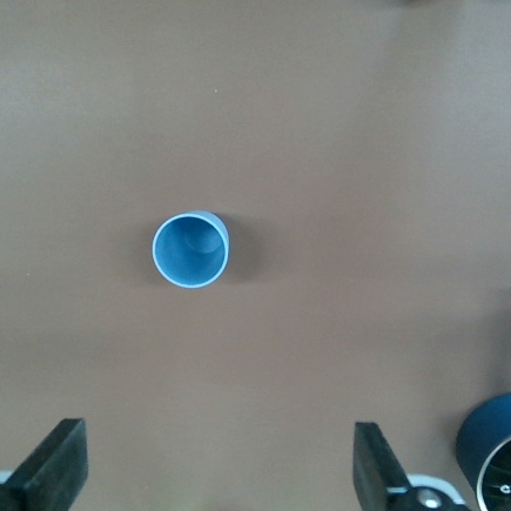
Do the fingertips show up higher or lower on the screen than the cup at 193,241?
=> lower
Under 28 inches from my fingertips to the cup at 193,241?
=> yep
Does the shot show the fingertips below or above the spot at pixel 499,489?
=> above
